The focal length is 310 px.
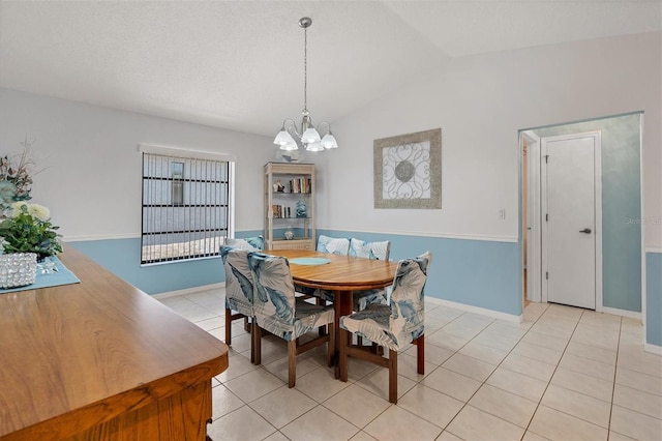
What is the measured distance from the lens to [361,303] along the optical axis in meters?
2.81

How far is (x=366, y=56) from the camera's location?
349 centimetres

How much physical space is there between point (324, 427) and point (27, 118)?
406 centimetres

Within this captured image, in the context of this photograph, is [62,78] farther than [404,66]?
No

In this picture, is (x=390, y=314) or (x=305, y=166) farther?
(x=305, y=166)

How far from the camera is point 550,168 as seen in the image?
3979mm

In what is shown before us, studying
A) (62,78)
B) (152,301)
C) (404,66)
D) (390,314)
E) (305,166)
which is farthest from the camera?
(305,166)

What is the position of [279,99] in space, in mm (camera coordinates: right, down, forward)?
(-674, -1586, 4117)

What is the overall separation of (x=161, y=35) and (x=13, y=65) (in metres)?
1.39

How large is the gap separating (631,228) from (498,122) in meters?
1.88

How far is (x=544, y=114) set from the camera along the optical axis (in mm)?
3176

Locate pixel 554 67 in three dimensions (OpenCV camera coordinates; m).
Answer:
(2.22, -1.52, 3.11)

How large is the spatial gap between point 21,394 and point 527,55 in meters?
4.25

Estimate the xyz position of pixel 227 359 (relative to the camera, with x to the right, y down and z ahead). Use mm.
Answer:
(-234, 313, 705)

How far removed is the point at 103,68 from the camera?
2.98m

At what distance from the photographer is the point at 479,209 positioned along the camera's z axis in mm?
3631

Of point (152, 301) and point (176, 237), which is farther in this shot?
point (176, 237)

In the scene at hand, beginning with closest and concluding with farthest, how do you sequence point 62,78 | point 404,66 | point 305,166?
point 62,78, point 404,66, point 305,166

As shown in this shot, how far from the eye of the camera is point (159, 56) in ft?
9.62

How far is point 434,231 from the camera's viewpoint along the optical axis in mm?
3990

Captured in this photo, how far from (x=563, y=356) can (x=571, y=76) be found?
2588 millimetres

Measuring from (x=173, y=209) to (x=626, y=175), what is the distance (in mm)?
5514

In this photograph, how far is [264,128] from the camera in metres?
4.89
